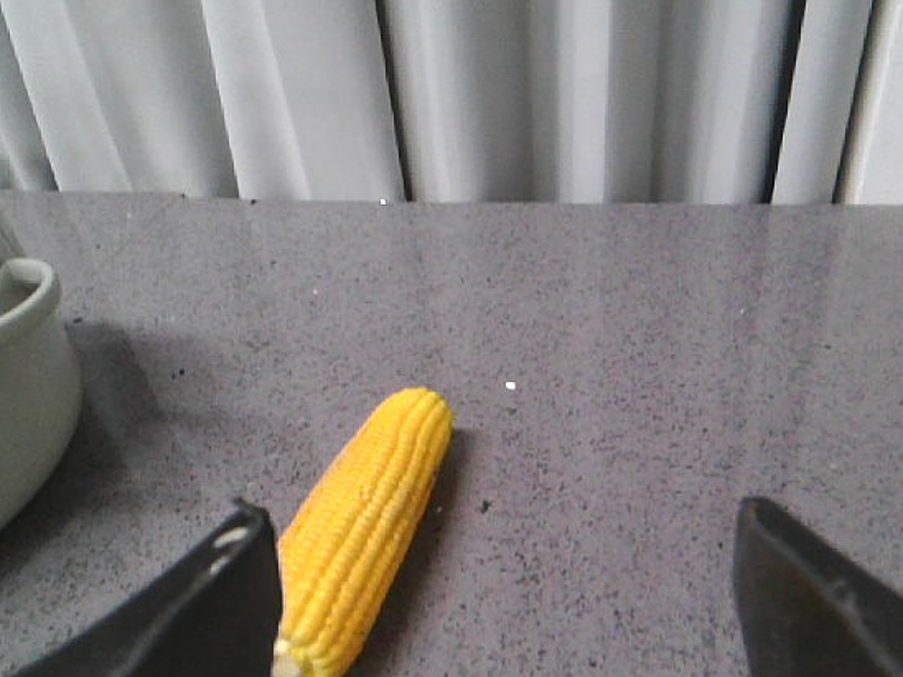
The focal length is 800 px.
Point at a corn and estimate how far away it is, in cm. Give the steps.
Pixel: (345, 542)
Edge pixels: (299, 509), (402, 557)
Span in the image = √((402 − 299)² + (557 − 509)²) = 114 px
Actual span ≈ 4.8 cm
Distance from the camera = focal length × actual span / span in the image = 800 × 4.8 / 114 = 33.7 cm
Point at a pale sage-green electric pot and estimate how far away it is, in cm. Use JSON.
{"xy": [23, 361], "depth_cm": 38.0}
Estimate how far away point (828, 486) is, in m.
0.396
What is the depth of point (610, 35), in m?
0.608
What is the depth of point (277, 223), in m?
0.670
